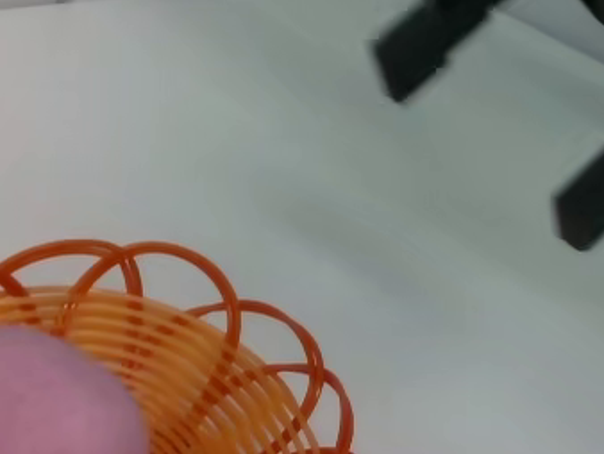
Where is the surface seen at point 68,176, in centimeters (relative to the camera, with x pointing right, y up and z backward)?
(-8.8, 2.0, -41.9)

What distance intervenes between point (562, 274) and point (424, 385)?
0.14 meters

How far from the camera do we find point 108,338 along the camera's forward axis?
11.85 inches

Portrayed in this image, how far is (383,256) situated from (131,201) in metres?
0.10

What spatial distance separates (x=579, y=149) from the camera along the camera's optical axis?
64.3 centimetres

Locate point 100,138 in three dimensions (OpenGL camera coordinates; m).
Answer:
(-0.083, 0.037, -0.453)

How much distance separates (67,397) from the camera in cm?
22.9

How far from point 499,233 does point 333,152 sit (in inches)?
3.44

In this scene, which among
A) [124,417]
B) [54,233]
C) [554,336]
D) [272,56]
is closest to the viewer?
[124,417]

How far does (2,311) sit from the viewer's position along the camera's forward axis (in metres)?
0.28

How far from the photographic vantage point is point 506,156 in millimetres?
590

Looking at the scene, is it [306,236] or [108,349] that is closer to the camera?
[108,349]

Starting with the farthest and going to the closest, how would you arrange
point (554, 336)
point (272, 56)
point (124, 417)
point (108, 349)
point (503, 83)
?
point (503, 83), point (272, 56), point (554, 336), point (108, 349), point (124, 417)

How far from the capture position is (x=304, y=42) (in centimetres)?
63.9

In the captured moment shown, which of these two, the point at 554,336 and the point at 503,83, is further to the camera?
the point at 503,83

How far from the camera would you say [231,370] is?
11.99 inches

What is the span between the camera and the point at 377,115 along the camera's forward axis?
57.8 cm

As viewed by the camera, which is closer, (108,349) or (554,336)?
(108,349)

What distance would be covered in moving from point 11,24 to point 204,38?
10.9 centimetres

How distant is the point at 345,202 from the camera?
47.6 centimetres

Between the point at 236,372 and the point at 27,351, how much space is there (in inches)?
3.20

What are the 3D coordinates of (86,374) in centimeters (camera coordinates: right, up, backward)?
(-4.5, -3.1, -23.7)

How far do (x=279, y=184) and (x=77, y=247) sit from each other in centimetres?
17.9
